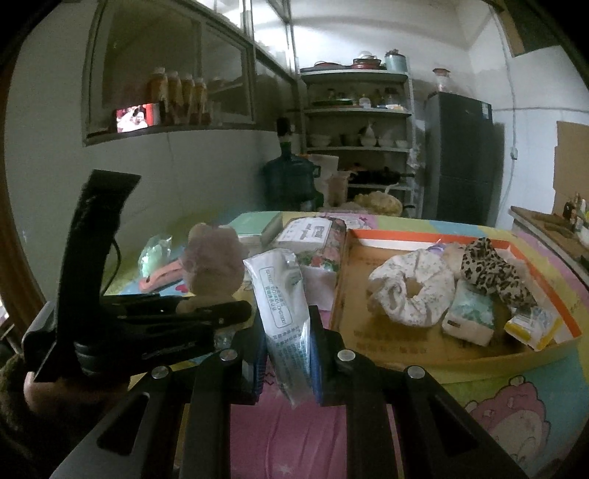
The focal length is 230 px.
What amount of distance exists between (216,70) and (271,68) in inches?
36.04

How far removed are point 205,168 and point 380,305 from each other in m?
0.679

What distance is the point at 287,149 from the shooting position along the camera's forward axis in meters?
1.029

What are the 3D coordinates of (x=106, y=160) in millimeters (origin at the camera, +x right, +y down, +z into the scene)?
(-377, -187, 323)

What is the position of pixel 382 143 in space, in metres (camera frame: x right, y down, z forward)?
(0.812, -0.944, 1.708)

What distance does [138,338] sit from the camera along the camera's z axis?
0.086 metres

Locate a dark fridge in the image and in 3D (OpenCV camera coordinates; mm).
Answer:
[460,158], at (1405, -765, 1361)

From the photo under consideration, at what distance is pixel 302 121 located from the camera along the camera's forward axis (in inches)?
70.35

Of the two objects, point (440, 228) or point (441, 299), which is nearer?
point (441, 299)

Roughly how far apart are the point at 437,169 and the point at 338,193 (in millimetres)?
963

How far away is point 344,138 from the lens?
1.881 m

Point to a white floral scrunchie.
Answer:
(412, 291)

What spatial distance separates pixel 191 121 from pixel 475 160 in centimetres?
205.0

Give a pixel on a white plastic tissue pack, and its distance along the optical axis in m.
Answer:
(281, 291), 0.099 m

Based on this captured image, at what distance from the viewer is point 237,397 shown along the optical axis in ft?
0.215

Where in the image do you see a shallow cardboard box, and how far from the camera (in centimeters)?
(397,343), 17.2 centimeters

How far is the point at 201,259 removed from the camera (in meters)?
0.183

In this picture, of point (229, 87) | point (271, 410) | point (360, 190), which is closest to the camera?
point (271, 410)

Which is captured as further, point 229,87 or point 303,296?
point 229,87

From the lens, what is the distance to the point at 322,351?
0.270 ft

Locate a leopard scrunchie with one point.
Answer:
[489, 269]

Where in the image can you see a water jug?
(291, 177)

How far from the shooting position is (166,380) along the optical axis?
61 millimetres
